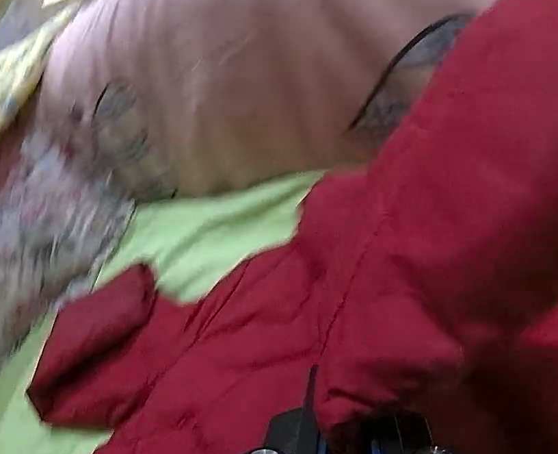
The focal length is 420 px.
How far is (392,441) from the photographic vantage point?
0.075 meters

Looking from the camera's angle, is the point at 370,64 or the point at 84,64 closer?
the point at 370,64

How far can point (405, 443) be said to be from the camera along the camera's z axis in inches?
2.93

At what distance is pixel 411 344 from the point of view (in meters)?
0.073

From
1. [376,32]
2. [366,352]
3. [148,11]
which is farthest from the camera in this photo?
[148,11]

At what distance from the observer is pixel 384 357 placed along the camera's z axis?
0.074 meters

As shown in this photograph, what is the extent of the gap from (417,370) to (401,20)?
36.1 cm

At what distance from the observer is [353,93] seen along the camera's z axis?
0.422 m

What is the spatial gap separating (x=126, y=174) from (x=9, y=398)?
44.6 centimetres

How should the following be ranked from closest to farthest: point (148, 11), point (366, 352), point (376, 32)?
point (366, 352) → point (376, 32) → point (148, 11)

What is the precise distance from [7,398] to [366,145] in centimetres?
71.1

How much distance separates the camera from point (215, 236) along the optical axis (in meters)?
0.583

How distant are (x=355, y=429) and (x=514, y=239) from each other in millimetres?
50

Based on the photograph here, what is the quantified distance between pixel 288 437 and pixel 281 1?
1.342ft

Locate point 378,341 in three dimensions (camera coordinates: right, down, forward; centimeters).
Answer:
(1.9, 2.2, 7.7)

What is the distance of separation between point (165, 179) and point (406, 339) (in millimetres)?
618

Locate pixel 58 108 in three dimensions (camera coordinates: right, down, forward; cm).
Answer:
(-39.9, -21.6, 65.8)

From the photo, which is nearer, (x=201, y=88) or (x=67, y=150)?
(x=201, y=88)

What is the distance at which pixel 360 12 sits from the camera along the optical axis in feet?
1.173

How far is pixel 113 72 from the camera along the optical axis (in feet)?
1.809

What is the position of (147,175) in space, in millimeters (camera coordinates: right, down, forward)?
(-215, -85, 658)

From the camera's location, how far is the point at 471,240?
0.232ft

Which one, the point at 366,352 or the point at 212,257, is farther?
the point at 212,257
